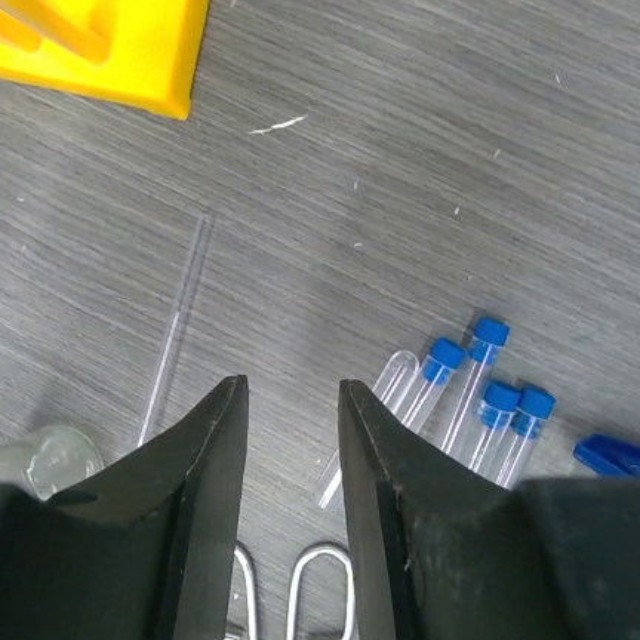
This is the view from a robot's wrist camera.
Of two statements, 'the blue-capped test tube at (510, 460) is left of the centre' and 'the blue-capped test tube at (510, 460) is right of the centre', which is true, the second or the first? The second
If air were blown at the plastic pipette at (205, 225) from the photo's middle outward, which way would the plastic pipette at (205, 225) be pushed, left or right? Left
When the gripper slides sideways to push the blue-capped test tube at (510, 460), which side of the gripper leads, left or right, from the camera's view? Right
Which side edge, right or left, would the yellow rack at (108, 30) leave the frame through if it took the shortest horizontal path out? Left
Rotate this image 180 degrees: would the plastic pipette at (205, 225) then appear higher than the blue-capped test tube at (510, 460)? No
